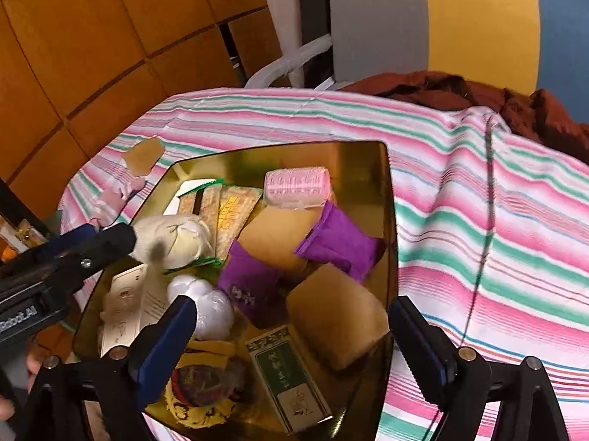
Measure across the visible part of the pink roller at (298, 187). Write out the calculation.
Real size ≈ 6.9 cm
Opposite edges: (263, 190), (331, 186)
Size in the image = √((331 - 263)² + (190 - 186)²) = 68 px
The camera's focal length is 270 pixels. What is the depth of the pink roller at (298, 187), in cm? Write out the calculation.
Depth = focal length × real size / size in the image = 270 × 6.9 / 68 = 27.4 cm
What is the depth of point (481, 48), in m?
0.520
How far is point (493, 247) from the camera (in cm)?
19.6
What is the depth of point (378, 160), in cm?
26.0
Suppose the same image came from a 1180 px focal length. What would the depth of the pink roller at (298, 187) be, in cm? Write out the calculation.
Depth = focal length × real size / size in the image = 1180 × 6.9 / 68 = 119.7 cm
